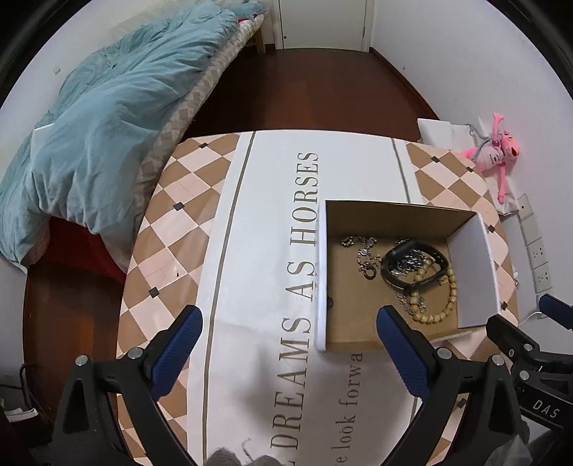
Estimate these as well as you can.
[request] Find the depth of the white printed runner near <272, 222>.
(a) 49.7 centimeters
(b) 25.6 centimeters
[reply] b
[request] please estimate depth for the open cardboard box near <473, 265>
(a) 11.2 centimeters
(b) 17.5 centimeters
[reply] b
[request] What distance is the black smartwatch near <412, 265> from the camera at?
(a) 7.8 centimeters
(b) 4.7 centimeters
(c) 21.7 centimeters
(d) 13.1 centimeters
[reply] c
[request] Camera distance of the point at <143, 339>?
(a) 10.3 centimeters
(b) 41.0 centimeters
(c) 81.8 centimeters
(d) 20.5 centimeters
[reply] d
